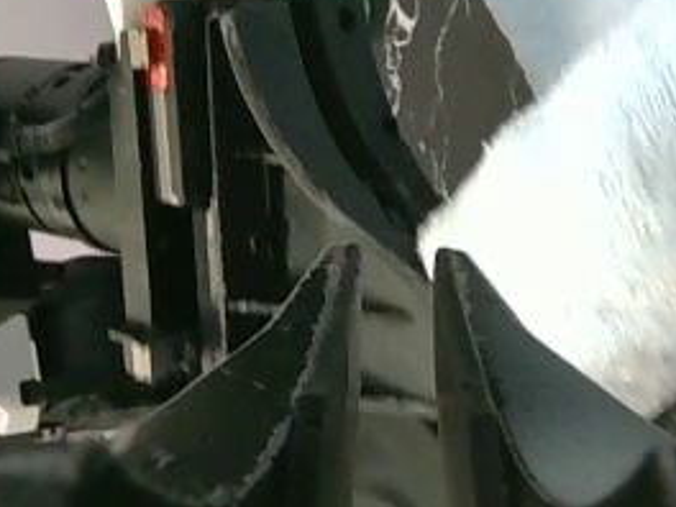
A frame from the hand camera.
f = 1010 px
Give me the depth of the spot at x=490, y=234.
1) 0.67 m 2) 0.23 m 3) 0.39 m 4) 1.17 m
2) 0.23 m
how far away is the spot at x=490, y=234 from the spot at x=638, y=275
1) 0.03 m 2) 0.06 m 3) 0.02 m
1) 0.03 m
hey which is further back, the spot at x=638, y=275 or the spot at x=90, y=313
1) the spot at x=638, y=275 2) the spot at x=90, y=313
2) the spot at x=90, y=313
Work out how much farther the spot at x=390, y=241 lies from the camera than the spot at x=167, y=446 does.
1) 0.16 m 2) 0.08 m
1) 0.16 m
What's the as-the-crow-flies distance from the spot at x=90, y=313 to the spot at x=167, y=446?
1) 0.46 m 2) 0.69 m
1) 0.46 m
Which is nearer to us in this shot, the spot at x=615, y=190 or the spot at x=108, y=177?
1) the spot at x=108, y=177 2) the spot at x=615, y=190
2) the spot at x=615, y=190
Tell me how far it is between the spot at x=615, y=190 and the spot at x=108, y=177.
1) 0.14 m 2) 0.29 m
1) 0.14 m
